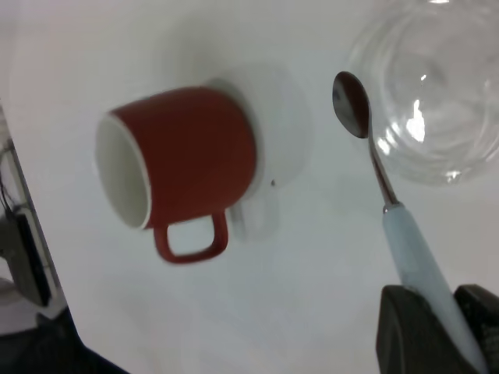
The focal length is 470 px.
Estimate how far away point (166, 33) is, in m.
0.378
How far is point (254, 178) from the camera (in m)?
0.342
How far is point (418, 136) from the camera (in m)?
0.236
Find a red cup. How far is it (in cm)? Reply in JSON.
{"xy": [175, 151], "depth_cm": 28.7}
